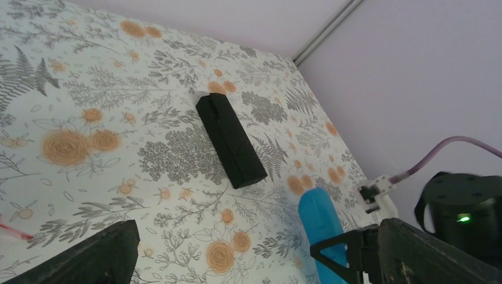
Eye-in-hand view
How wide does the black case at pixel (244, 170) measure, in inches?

2.2in

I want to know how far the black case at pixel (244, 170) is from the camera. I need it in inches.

15.1in

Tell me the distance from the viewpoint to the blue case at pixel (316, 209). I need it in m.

0.395m

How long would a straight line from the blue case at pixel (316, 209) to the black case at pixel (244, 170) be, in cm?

12.7cm

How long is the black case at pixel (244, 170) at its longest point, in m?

0.162m

